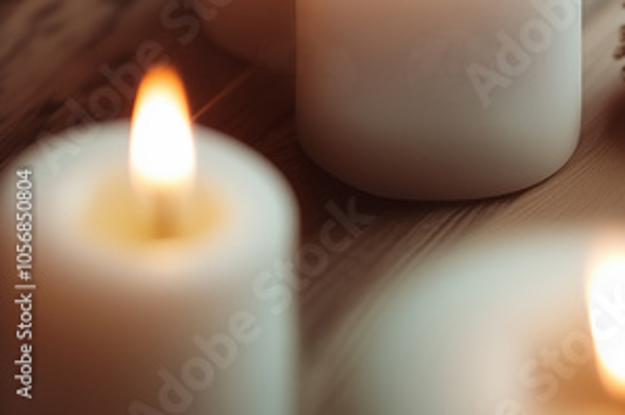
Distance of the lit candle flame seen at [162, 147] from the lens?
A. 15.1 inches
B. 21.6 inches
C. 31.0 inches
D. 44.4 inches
B. 21.6 inches
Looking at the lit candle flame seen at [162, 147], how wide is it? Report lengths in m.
0.013 meters
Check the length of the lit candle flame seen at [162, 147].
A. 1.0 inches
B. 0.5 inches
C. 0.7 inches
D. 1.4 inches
D. 1.4 inches
